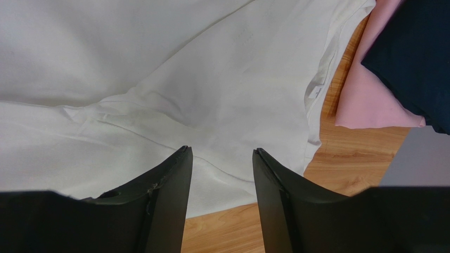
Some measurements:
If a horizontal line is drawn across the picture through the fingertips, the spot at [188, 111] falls above it.
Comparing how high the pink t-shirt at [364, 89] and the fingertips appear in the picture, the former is higher.
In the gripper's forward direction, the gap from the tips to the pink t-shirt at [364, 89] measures 105 mm.
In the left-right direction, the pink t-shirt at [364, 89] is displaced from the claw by 156 mm right.
